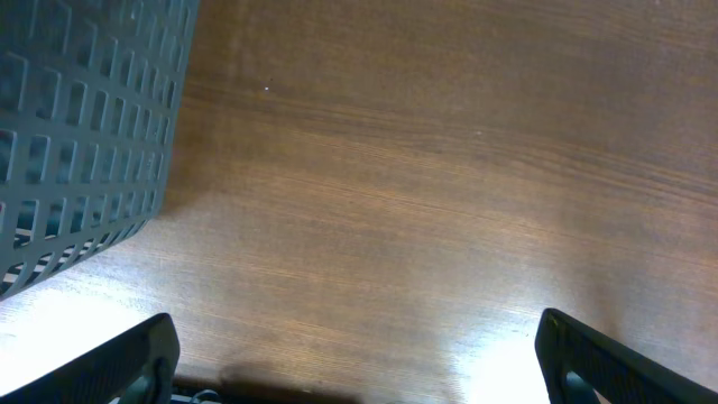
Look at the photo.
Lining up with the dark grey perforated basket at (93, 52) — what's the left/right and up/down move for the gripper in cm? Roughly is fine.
left: 17cm, up: 6cm

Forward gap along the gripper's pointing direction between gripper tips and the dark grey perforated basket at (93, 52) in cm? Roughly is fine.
17cm

